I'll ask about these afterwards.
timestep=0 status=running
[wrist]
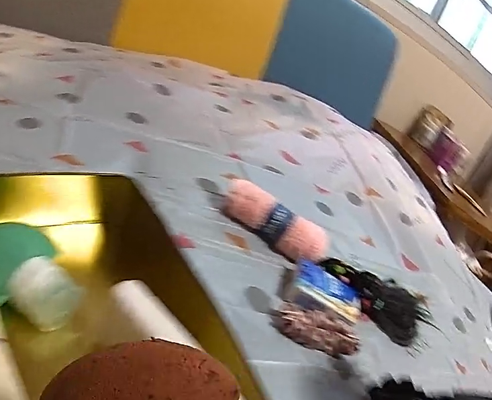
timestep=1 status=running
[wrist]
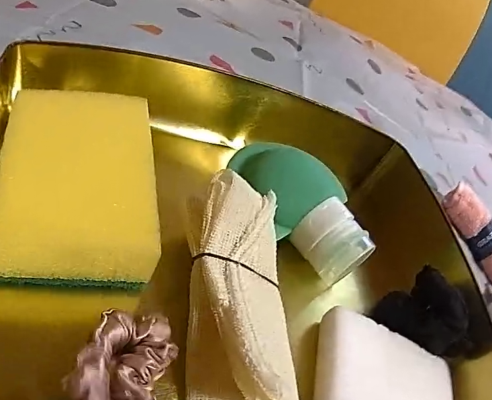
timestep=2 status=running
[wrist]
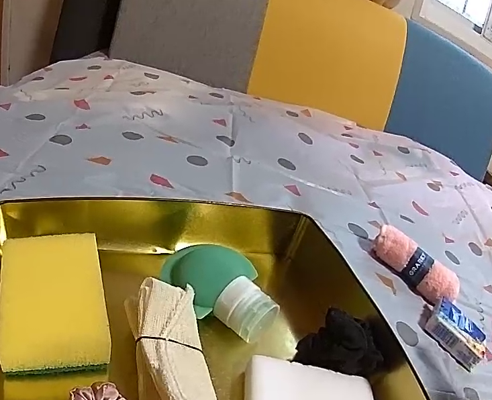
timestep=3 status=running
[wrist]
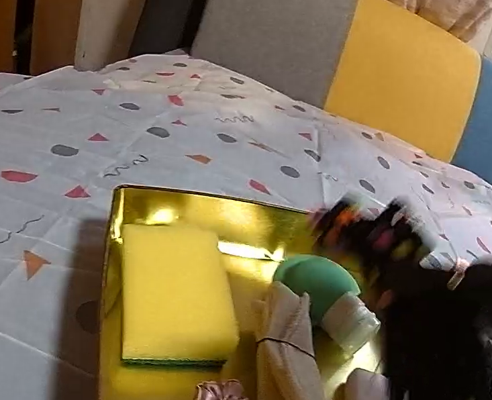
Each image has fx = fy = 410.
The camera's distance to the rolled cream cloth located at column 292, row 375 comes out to 221 mm.
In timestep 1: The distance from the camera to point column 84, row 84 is 224 mm.
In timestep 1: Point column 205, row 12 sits 478 mm from the camera.
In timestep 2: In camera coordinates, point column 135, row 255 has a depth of 337 mm.
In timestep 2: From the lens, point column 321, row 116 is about 1040 mm away.
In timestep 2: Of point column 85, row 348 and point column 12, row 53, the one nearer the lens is point column 85, row 348.
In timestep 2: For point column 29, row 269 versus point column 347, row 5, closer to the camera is point column 29, row 269.
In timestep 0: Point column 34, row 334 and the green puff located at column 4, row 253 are 57 mm apart.
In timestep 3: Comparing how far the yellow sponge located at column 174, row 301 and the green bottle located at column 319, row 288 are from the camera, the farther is the green bottle.
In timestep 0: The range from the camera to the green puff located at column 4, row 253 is 223 mm.
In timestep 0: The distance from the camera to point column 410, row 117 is 1580 mm.
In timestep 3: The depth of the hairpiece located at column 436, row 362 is 170 mm.
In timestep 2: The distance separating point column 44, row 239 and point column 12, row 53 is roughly 1387 mm.
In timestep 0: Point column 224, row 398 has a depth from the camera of 93 mm.
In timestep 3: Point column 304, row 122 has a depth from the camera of 748 mm.
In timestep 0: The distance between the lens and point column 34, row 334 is 227 mm.
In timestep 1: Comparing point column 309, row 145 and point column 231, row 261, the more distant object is point column 309, row 145.
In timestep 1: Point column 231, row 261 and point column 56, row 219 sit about 72 mm from each other.
